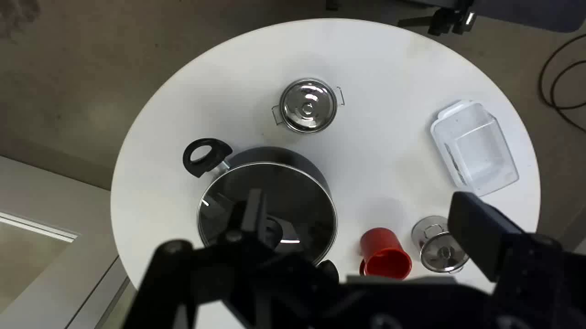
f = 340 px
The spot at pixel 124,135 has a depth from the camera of 1428 millimeters.
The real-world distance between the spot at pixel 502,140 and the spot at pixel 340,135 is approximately 295 millimeters.
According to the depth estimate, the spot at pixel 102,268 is 1265 millimeters from the camera.
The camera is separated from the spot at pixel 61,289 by 1147 millimeters.
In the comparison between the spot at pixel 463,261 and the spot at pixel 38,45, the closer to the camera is the spot at pixel 463,261.
